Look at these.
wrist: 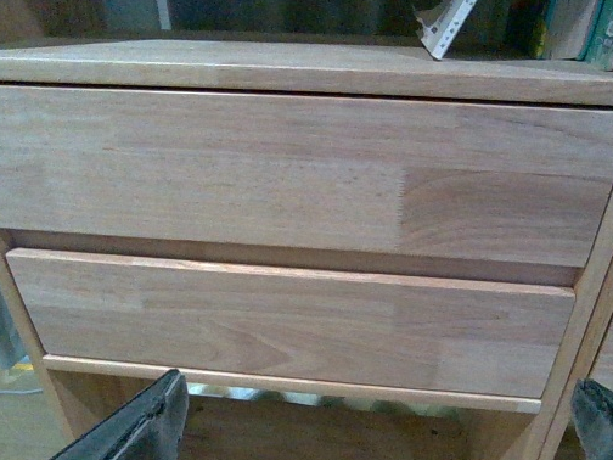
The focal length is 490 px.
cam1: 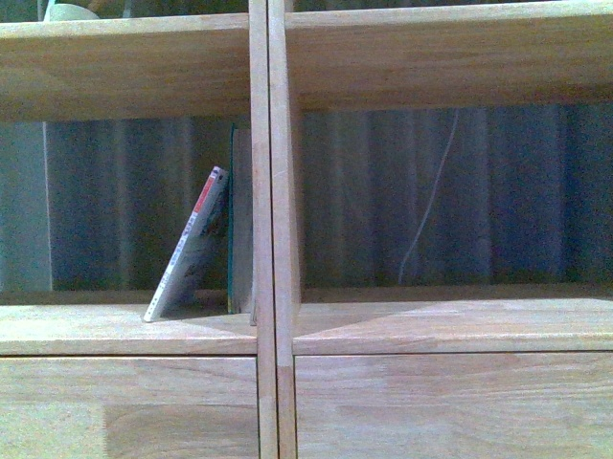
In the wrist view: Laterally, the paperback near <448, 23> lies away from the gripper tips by 8.5 cm right.
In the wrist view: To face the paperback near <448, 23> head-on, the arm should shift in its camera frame up.
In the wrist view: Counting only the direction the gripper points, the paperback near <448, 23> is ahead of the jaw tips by 37.8 cm.
